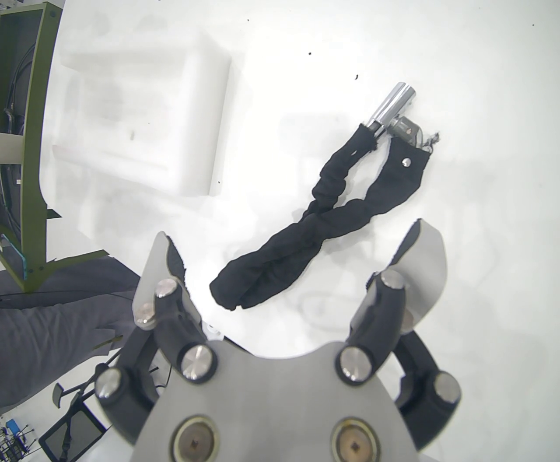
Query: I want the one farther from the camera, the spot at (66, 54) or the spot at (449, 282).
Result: the spot at (66, 54)
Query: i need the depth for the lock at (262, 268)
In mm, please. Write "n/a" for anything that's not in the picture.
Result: 210mm
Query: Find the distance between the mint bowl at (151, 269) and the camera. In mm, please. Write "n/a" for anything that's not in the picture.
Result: n/a
